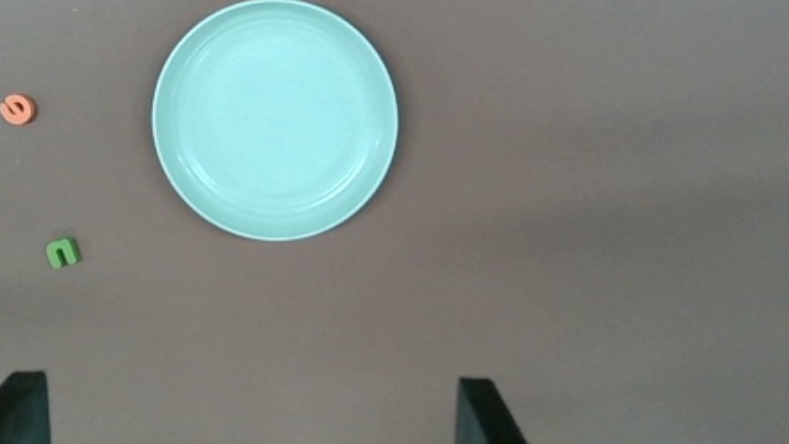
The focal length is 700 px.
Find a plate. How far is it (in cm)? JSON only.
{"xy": [274, 101], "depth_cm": 57.7}
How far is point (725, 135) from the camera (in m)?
0.580
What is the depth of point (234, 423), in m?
0.646
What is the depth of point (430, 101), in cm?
58.0
